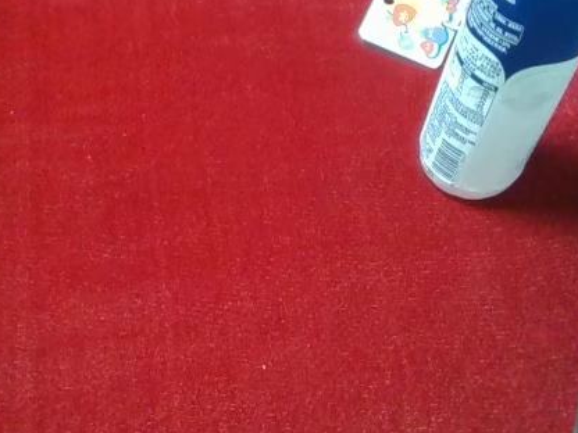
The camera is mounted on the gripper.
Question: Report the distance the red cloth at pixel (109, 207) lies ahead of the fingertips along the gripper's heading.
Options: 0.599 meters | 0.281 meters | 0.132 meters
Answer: 0.281 meters

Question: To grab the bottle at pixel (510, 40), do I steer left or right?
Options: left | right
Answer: right

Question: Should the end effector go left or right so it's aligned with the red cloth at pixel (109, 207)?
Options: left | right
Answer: left

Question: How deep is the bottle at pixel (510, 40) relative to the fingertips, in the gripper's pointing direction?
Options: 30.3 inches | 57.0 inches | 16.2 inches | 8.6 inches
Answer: 8.6 inches

